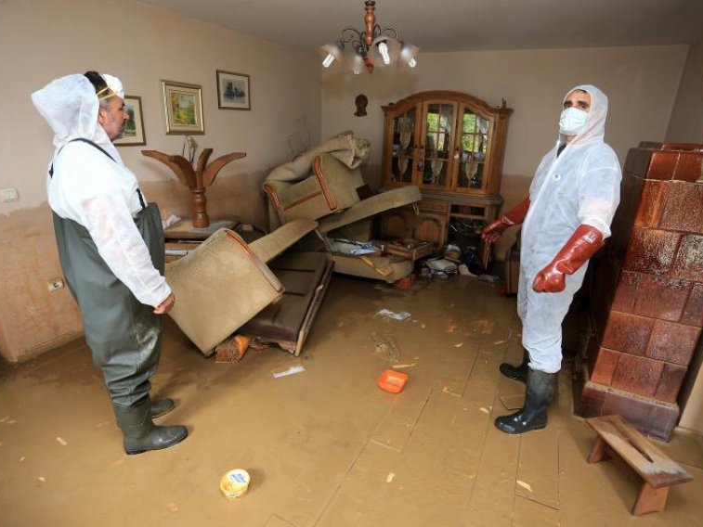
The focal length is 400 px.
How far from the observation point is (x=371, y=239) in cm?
414

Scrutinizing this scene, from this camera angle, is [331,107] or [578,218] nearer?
[578,218]

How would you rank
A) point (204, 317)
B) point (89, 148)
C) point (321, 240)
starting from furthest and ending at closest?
1. point (321, 240)
2. point (204, 317)
3. point (89, 148)

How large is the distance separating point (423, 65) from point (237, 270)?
130 inches

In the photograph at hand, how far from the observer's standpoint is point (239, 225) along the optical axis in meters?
3.42

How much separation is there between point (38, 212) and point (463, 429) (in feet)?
9.07

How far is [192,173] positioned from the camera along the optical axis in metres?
2.98

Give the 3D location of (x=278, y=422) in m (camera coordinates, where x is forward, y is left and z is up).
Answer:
(2.03, 0.37, -0.81)

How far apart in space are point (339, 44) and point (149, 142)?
1.59 metres

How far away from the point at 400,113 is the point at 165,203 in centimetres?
247

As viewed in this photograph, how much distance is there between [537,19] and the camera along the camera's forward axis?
2.89 metres

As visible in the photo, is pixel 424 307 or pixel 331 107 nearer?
pixel 424 307

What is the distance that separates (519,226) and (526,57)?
1.68 m

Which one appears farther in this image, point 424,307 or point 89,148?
point 424,307

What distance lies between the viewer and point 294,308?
8.68 ft

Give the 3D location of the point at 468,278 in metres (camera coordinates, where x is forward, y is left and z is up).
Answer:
(4.03, -1.20, -0.16)

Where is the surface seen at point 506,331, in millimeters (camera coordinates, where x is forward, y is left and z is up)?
(2976, -1175, -516)

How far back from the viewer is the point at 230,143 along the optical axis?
3707 millimetres

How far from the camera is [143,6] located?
2772 millimetres

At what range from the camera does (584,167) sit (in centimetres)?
162

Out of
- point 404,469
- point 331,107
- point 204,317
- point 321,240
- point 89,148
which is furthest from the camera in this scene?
point 331,107

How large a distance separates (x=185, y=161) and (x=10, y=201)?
1.03 metres

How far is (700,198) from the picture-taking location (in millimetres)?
1600
